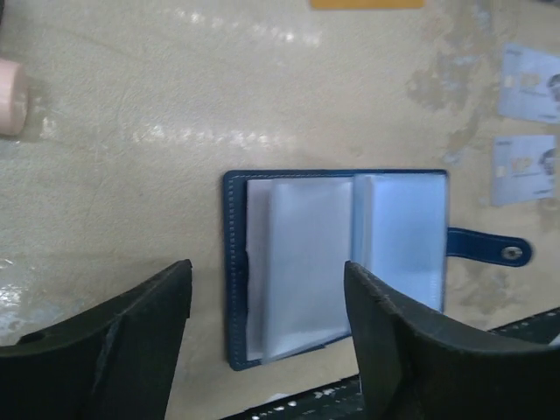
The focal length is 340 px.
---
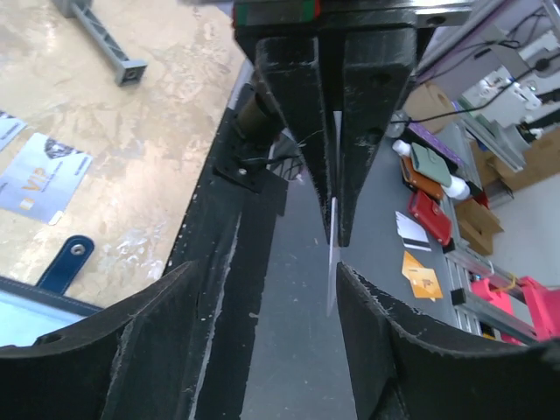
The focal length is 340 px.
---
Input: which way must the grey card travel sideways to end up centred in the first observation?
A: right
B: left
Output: B
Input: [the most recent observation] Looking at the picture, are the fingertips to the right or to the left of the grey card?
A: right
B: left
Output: A
